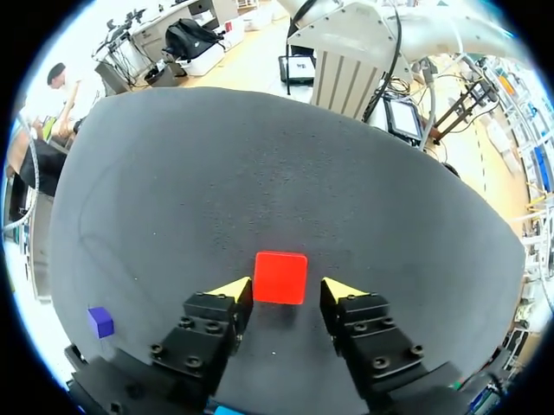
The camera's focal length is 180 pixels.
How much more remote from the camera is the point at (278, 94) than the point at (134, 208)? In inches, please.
Roughly 20.8 in.

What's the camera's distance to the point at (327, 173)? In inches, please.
Around 5.6 in.

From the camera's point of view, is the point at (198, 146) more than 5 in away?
Yes

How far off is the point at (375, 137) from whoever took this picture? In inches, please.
Somewhere near 5.8 in.

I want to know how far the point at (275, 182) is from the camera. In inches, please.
Depth: 5.7 in.

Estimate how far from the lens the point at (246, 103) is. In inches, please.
Close to 6.4 in.

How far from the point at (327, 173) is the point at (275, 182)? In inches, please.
Roughly 1.7 in.

